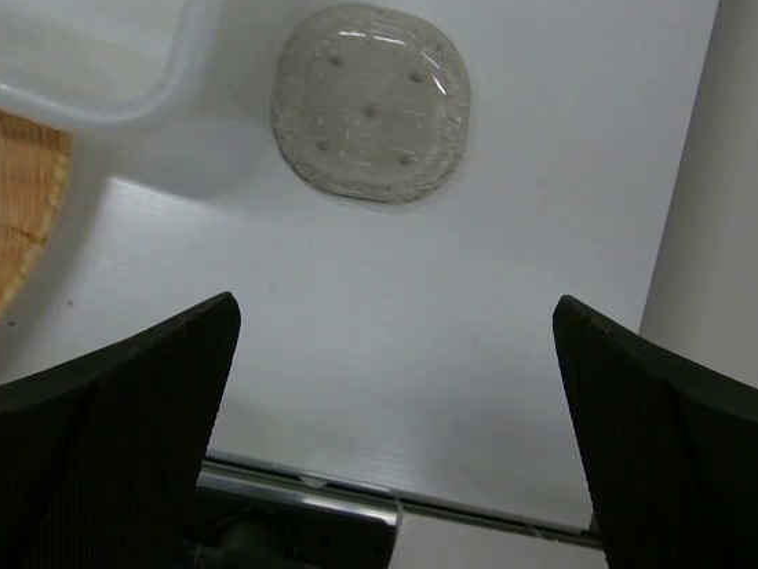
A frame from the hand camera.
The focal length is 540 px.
> If a grasp were aimed at the exact centre of this view, on which side of the plastic bin at <93, 3> would the gripper close, right or left?
(A) right
(B) left
A
> Splitting the image down the middle and listing items per half, on which half's list, left or right, does the plastic bin at <93, 3> not appear?
(A) left
(B) right
B
